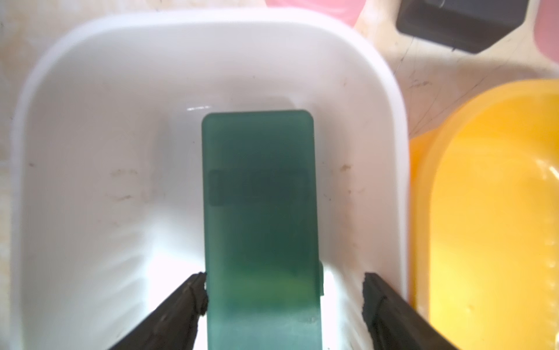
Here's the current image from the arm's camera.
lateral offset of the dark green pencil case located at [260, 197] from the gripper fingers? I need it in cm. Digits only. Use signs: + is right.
-1.2
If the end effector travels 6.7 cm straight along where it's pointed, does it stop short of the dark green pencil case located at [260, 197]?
No.
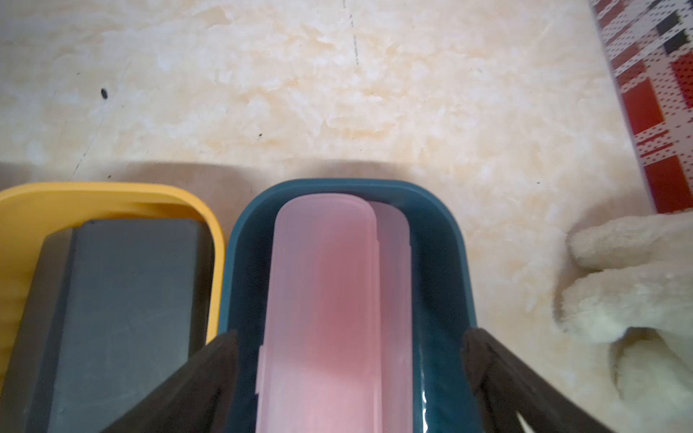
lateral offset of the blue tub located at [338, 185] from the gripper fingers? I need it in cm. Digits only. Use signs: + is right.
-1.3
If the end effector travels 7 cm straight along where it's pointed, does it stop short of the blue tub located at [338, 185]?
Yes.
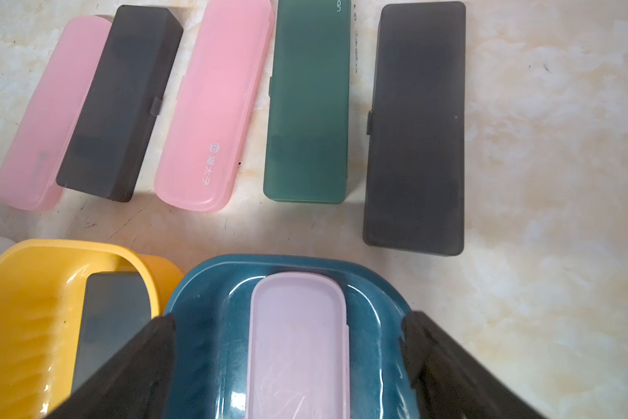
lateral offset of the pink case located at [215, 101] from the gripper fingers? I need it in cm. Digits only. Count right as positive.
-7.5
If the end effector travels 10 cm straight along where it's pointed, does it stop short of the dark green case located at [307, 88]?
Yes.
